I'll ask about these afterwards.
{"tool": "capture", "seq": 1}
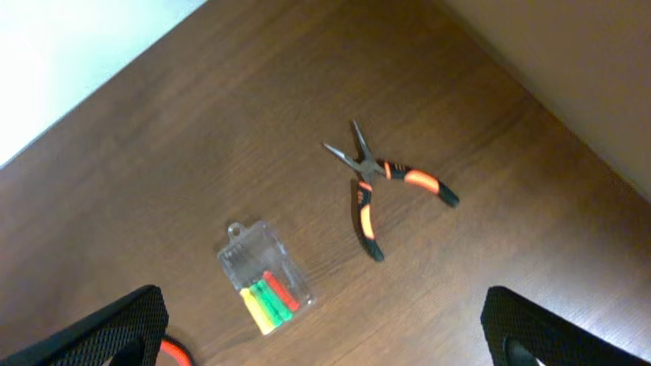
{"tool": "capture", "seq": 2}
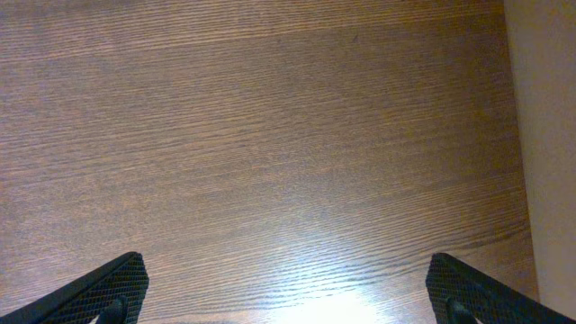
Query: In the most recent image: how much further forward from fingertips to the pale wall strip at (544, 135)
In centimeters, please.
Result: Approx. 23.7 cm
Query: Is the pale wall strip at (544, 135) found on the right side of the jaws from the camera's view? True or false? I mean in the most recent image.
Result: True
